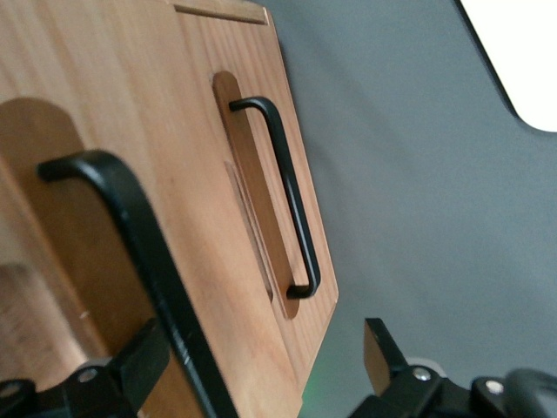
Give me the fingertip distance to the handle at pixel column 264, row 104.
Roughly 140 millimetres
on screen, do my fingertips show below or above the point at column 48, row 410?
Above
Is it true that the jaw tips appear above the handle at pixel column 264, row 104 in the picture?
No
